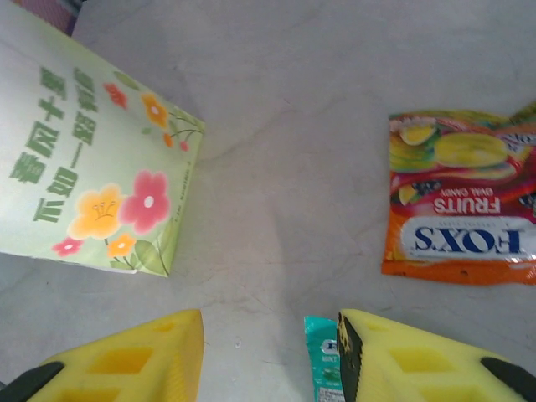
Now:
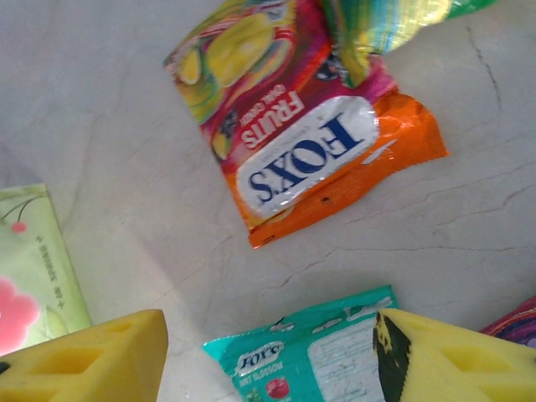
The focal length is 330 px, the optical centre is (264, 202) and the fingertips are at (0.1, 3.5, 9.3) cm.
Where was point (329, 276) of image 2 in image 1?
[427, 322]
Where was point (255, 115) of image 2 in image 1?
[457, 194]
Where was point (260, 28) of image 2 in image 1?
[497, 148]
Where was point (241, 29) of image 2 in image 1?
[481, 141]
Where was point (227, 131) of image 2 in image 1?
[422, 190]
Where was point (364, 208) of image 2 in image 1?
[484, 293]
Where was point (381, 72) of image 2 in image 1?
out of view
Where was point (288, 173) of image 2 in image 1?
[454, 242]
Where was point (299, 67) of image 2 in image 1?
[512, 188]
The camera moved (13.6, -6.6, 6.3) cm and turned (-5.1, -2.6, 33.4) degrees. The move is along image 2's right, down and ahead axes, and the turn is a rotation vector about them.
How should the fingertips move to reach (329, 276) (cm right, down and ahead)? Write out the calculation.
In image 1: (427, 322)
Lens distortion: small
Corrected for the turn = (427, 322) rotated by (5.1, 2.6, -33.4) degrees = (475, 180)
Parallax in x = 475 − 329 = 146 px
Pixels from centre = 475 − 264 = 211 px
Depth = (focal length × move right − pixels from centre × move ahead) ÷ parallax = (330 × 13.6 − 211 × 6.3) ÷ 146 = (4488 − 1329.3) ÷ 146 = 3158.7 ÷ 146 = 21.6 cm
Right of the camera = (x − centre x) × depth ÷ focal length = (329 − 264) × 21.6 ÷ 330 = 4.3 cm
Down from the camera = (y − centre y) × depth ÷ focal length = (276 − 202) × 21.6 ÷ 330 = 4.8 cm
Offset = (right, down, depth) − fingertips = (4.3, 4.8, 21.6) − (0.1, 3.5, 9.3) = (4.2, 1.3, 12.3) cm
Between the fingers? no
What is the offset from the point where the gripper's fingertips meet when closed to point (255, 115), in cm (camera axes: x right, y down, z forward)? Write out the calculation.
In image 1: (457, 194)
Lens distortion: small
Corrected for the turn = (457, 194) rotated by (5.1, 2.6, -33.4) degrees = (434, 51)
Parallax in x = 434 − 255 = 179 px
Pixels from centre = 434 − 264 = 170 px
Depth = (focal length × move right − pixels from centre × move ahead) ÷ parallax = (330 × 13.6 − 170 × 6.3) ÷ 179 = (4488 − 1071) ÷ 179 = 3417 ÷ 179 = 19.1 cm
Right of the camera = (x − centre x) × depth ÷ focal length = (255 − 264) × 19.1 ÷ 330 = -0.5 cm
Down from the camera = (y − centre y) × depth ÷ focal length = (115 − 202) × 19.1 ÷ 330 = -5.0 cm
Offset = (right, down, depth) − fingertips = (-0.5, -5.0, 19.1) − (0.1, 3.5, 9.3) = (-0.6, -8.5, 9.8) cm
Between the fingers? no
